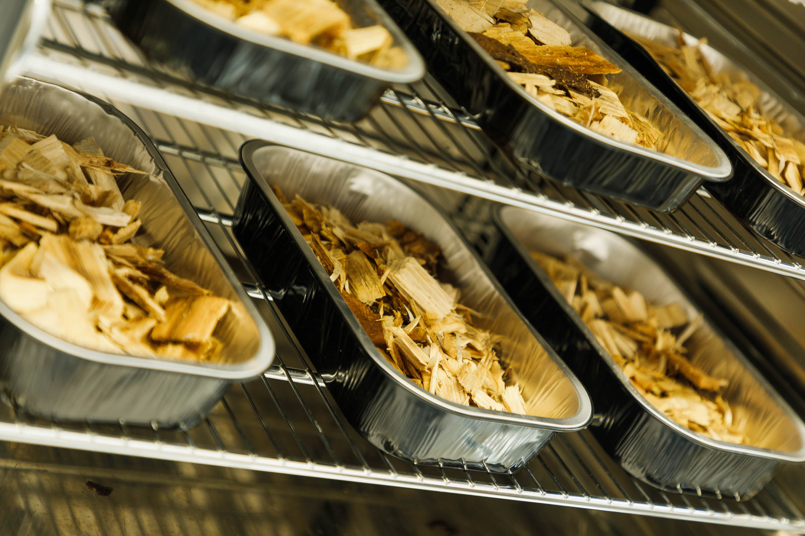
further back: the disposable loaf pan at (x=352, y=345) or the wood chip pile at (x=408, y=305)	the wood chip pile
